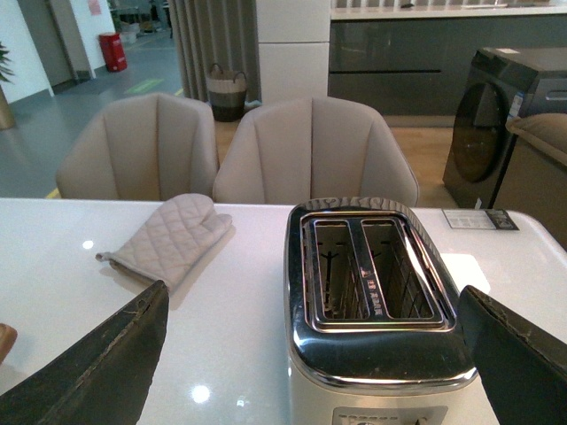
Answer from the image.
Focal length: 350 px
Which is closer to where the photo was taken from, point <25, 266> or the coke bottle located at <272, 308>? I can't find the coke bottle in this picture.
